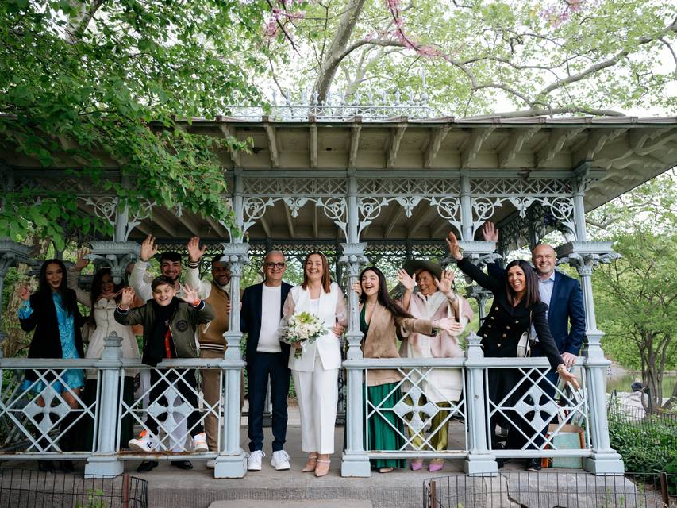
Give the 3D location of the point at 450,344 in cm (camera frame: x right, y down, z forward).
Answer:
(123, 100, 555)

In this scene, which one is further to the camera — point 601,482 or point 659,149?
point 659,149

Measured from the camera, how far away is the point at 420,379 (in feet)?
17.2

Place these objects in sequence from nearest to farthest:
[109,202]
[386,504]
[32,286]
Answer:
1. [386,504]
2. [109,202]
3. [32,286]

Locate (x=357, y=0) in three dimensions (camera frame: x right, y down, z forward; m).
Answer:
(0.44, -5.99, 11.83)

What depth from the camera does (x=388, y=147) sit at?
5.92m

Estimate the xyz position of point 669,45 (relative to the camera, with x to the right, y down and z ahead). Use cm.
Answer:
(917, -578, 1412)

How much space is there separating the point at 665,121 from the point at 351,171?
3411 millimetres

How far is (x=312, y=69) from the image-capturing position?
18.2m

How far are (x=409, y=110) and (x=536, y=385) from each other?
3308mm

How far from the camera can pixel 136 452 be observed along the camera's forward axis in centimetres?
505

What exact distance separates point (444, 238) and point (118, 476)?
22.6 feet

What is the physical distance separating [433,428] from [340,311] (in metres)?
1.73

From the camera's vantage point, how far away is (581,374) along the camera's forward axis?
5700 millimetres

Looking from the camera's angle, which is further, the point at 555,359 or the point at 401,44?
the point at 401,44

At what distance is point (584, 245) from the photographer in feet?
19.1

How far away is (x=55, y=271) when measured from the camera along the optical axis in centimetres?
530

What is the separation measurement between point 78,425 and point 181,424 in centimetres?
114

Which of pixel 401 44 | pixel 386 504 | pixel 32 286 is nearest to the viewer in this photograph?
pixel 386 504

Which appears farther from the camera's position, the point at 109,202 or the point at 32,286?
the point at 32,286

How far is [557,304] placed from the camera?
5479 mm

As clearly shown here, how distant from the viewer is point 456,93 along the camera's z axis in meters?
17.3

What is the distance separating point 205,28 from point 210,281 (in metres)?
3.10
